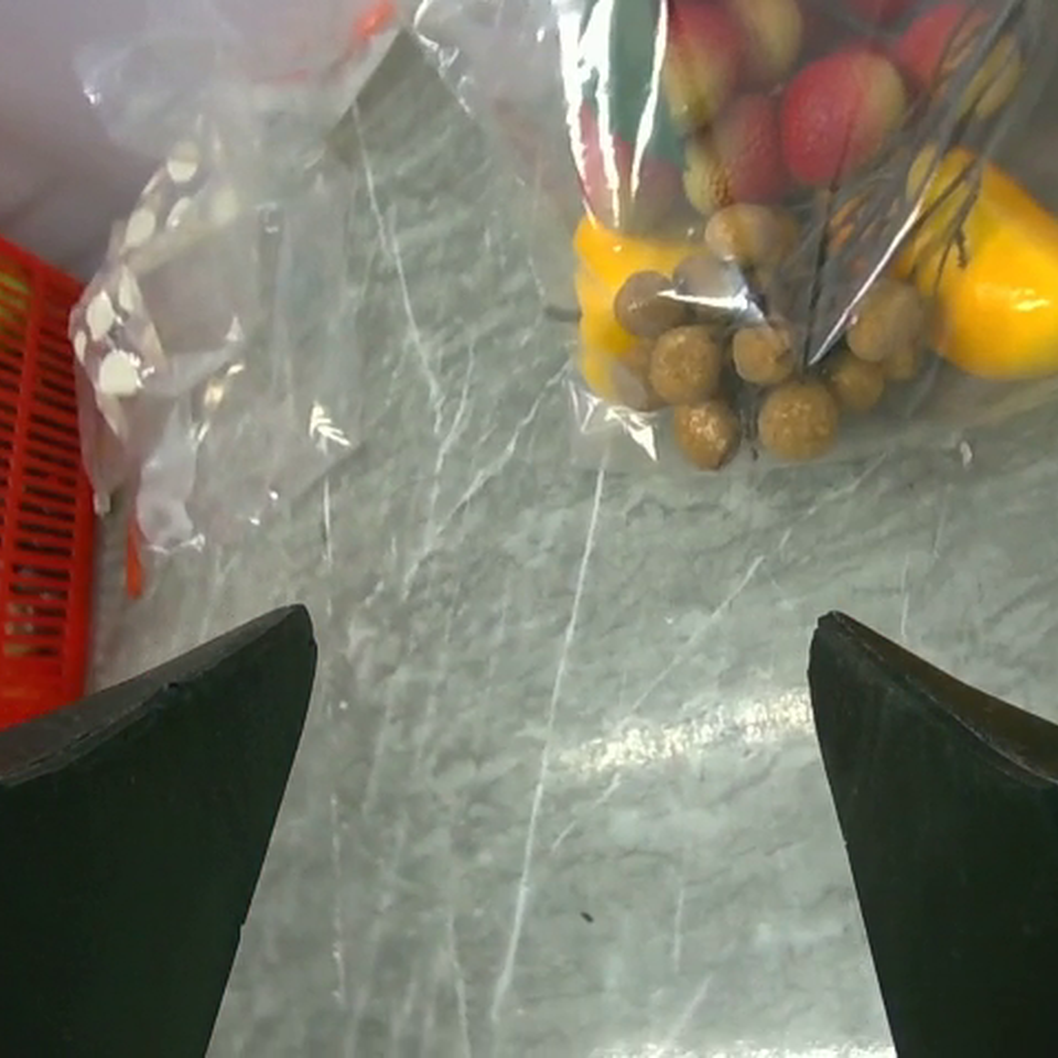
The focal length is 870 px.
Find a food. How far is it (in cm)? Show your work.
Position in the image: (845, 104)
Endpoints: (802, 68), (871, 157)
Apparent size = √((871 - 802)² + (157 - 68)²) = 113 px
Real size ≈ 3.5 cm
Distance from the camera = focal length · real size / apparent size = 870 · 3.5 / 113 = 26.9 cm
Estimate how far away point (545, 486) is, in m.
0.414
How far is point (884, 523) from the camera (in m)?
0.314
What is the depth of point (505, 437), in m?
0.436
